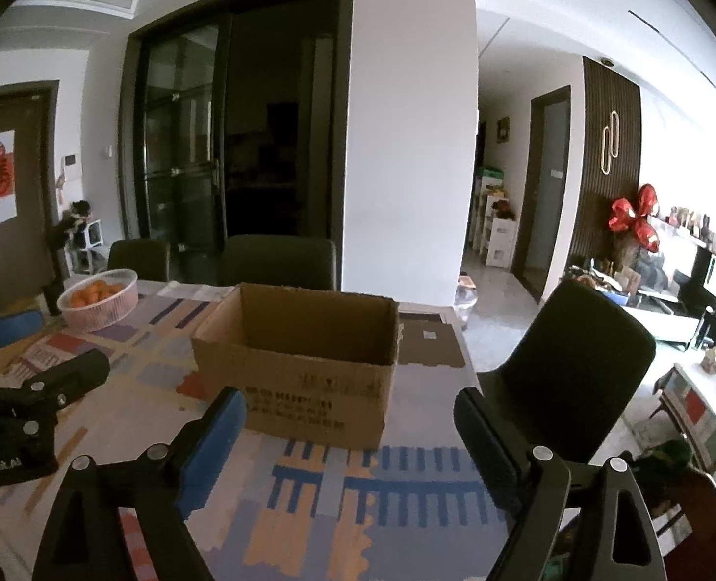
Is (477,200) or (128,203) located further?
(477,200)

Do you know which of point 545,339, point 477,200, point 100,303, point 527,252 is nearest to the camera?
point 100,303

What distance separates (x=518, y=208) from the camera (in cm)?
314.2

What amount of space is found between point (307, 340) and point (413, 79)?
4.271 feet

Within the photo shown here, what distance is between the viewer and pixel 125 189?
1528 mm

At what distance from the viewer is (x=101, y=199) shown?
60.50 inches

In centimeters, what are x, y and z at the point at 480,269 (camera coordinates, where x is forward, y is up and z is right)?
(335.5, 25.4, 144.4)

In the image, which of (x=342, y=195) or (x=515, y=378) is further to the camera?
(x=342, y=195)

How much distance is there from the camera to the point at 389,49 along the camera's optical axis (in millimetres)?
1078

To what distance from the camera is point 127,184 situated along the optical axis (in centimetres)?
152.9

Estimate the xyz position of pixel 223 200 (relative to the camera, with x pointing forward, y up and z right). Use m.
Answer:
(1.602, 0.540, -0.786)

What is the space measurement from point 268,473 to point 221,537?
0.10 m

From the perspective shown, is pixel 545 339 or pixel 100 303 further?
pixel 545 339

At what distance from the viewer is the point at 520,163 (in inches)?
119.31

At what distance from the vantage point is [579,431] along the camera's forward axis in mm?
475

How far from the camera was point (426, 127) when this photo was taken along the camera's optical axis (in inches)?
48.33

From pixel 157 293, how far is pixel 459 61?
1.55 m

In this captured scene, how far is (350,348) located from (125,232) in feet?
6.80

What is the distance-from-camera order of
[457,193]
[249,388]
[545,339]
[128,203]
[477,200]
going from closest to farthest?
[249,388], [545,339], [457,193], [128,203], [477,200]

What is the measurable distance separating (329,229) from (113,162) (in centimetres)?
163.7

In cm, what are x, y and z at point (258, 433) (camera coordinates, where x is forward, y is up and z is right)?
(36.1, -19.3, -13.4)

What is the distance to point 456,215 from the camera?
4.529 ft

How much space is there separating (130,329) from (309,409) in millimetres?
531
